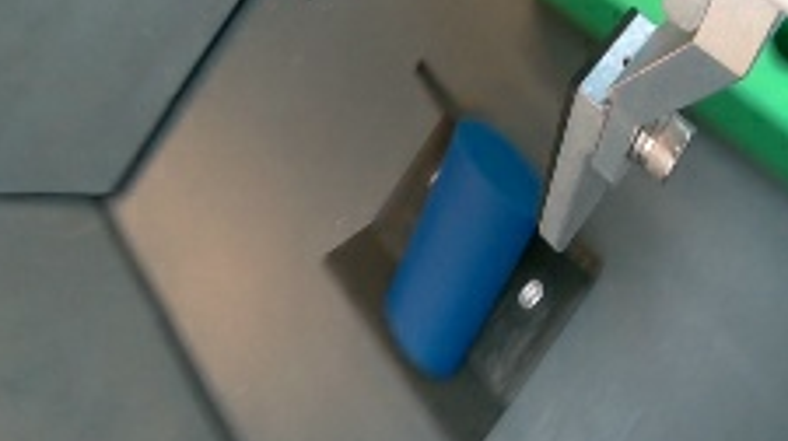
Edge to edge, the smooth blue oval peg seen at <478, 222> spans 5.3 cm.
